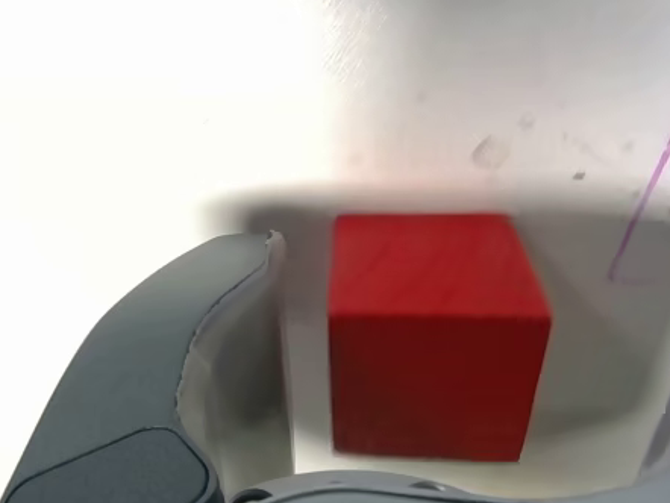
Question: Quick check: how far is the spot at pixel (161, 300) from the red cube located at (438, 332)? Round it. Use a full sentence.
Answer: Measured point to point, the spot at pixel (161, 300) and the red cube located at (438, 332) are 5cm apart.

Question: Quick check: how far is the spot at pixel (306, 409) from the spot at pixel (490, 270)? Round it. Use a full sentence.
Answer: Measured point to point, the spot at pixel (306, 409) and the spot at pixel (490, 270) are 8cm apart.

Question: Quick check: how far is the spot at pixel (202, 34) from the spot at pixel (585, 99)? Round it. Use a full sentence.
Answer: Measured point to point, the spot at pixel (202, 34) and the spot at pixel (585, 99) are 8cm apart.

Question: Quick check: how far is the spot at pixel (73, 193) from the spot at pixel (513, 108)? Round it. Use a full sentence.
Answer: Measured point to point, the spot at pixel (73, 193) and the spot at pixel (513, 108) are 10cm apart.

Question: is the spot at pixel (490, 270) more distant from the lens than the spot at pixel (306, 409)
Answer: no

Question: Compute the depth of the red cube located at (438, 332) in camera coordinates. Round it. Use a full sentence.
Answer: The range from the camera to the red cube located at (438, 332) is 11cm.

Question: From the camera, how far is the spot at pixel (585, 99)? Round it. Use a full sentence.
Answer: Looking through the camera, the spot at pixel (585, 99) is about 13cm away.

Question: I need to know: is the spot at pixel (161, 300) nearer the camera than the spot at pixel (202, 34) is?
Answer: yes

